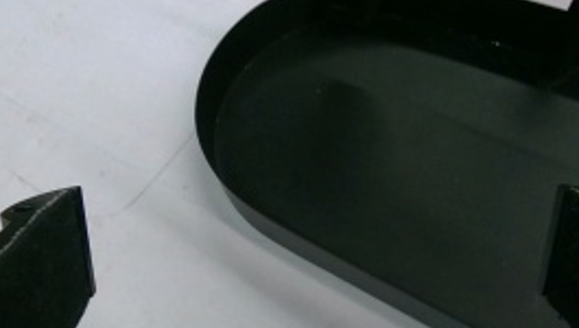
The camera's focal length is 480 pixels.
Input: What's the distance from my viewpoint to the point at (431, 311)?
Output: 7.1 inches
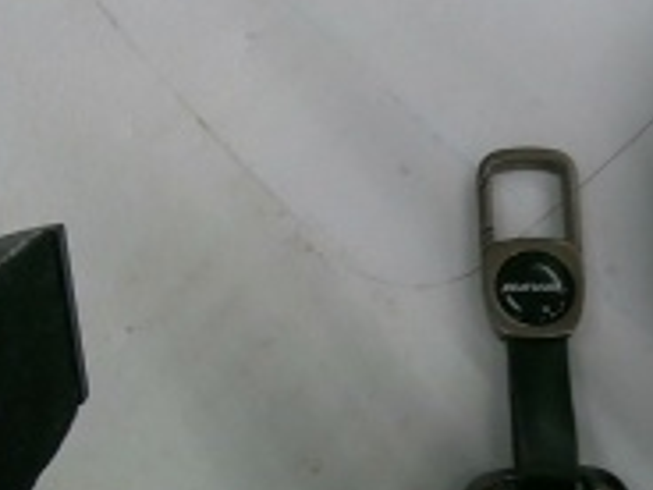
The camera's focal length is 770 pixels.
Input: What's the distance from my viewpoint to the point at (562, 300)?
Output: 6.0 inches
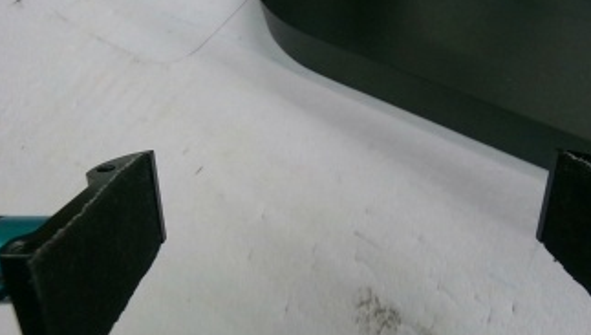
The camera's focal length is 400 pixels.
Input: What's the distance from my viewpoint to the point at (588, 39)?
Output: 7.6 inches
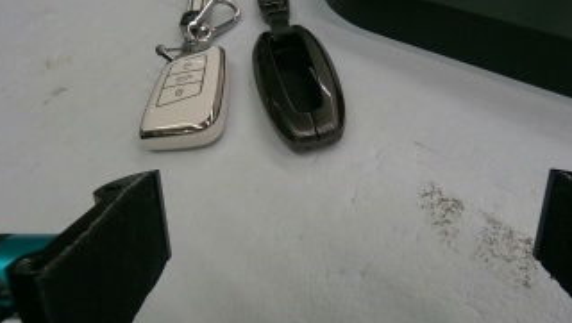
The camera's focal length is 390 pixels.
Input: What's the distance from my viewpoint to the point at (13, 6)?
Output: 12.3 inches
